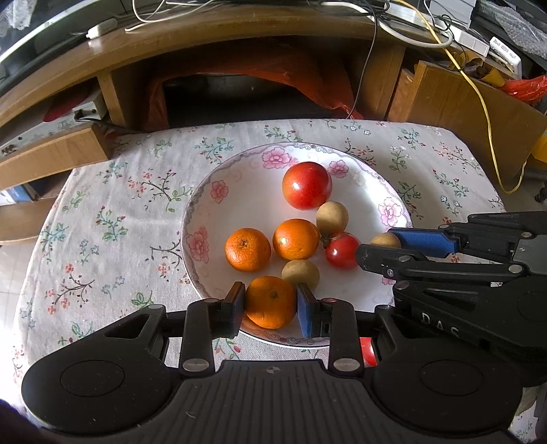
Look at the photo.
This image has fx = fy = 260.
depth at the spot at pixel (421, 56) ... 28 cm
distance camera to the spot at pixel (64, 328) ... 16 cm
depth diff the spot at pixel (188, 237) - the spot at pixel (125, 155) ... -10 cm
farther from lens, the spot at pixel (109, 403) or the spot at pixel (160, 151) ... the spot at pixel (160, 151)
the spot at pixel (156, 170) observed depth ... 27 cm
